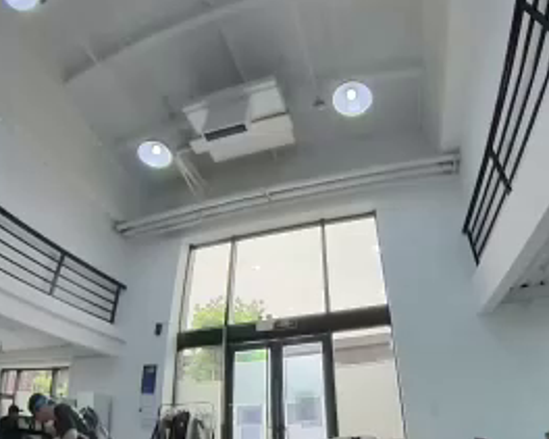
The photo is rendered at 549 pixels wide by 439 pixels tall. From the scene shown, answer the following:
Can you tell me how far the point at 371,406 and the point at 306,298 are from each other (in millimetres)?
1906

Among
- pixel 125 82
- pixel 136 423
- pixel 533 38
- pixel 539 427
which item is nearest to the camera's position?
pixel 533 38

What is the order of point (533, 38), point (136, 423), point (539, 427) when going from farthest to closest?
point (136, 423) > point (539, 427) > point (533, 38)

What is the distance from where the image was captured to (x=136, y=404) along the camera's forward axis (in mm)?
4546

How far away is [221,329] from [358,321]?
2235mm

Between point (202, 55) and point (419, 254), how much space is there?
4.464m

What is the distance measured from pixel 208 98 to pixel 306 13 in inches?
70.78

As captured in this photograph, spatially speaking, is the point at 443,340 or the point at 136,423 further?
the point at 136,423

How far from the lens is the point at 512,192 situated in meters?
2.323

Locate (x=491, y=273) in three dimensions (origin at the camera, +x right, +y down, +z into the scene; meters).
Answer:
(2.407, 0.538, 2.920)

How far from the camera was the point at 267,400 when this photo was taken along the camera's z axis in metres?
4.124

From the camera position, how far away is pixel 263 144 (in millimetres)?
5087

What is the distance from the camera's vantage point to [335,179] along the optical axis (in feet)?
16.591

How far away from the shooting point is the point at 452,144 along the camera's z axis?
438.6 cm

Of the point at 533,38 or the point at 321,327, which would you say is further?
the point at 321,327

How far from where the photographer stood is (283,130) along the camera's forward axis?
4857 mm

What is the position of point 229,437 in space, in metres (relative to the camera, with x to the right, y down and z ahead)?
(-0.799, 3.144, 3.991)

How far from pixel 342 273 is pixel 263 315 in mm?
1428

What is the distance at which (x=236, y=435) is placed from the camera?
13.106 feet

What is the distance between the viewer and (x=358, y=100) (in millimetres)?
4119

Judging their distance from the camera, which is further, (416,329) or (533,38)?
(416,329)

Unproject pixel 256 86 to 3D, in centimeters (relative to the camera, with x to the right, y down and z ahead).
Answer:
(-28.1, -184.0, 438.3)

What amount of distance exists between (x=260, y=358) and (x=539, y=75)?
4777 millimetres
